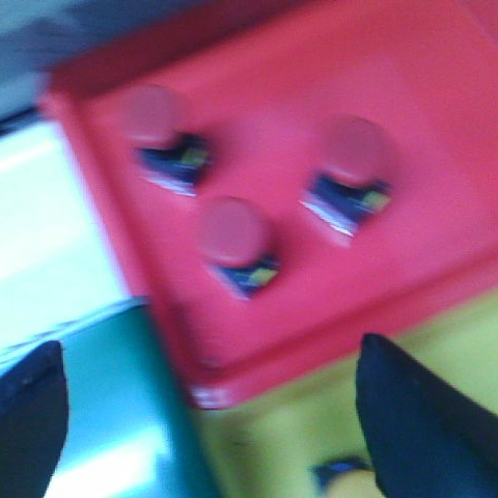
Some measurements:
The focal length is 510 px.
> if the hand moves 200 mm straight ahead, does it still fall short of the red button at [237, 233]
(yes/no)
no
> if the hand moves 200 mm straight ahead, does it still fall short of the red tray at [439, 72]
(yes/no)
yes
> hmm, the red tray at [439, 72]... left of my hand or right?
The answer is right.
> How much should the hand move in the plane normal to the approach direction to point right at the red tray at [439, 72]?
The gripper should go 158 mm to the right and 52 mm up.
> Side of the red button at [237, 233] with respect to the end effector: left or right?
Right, as far as I can tell.
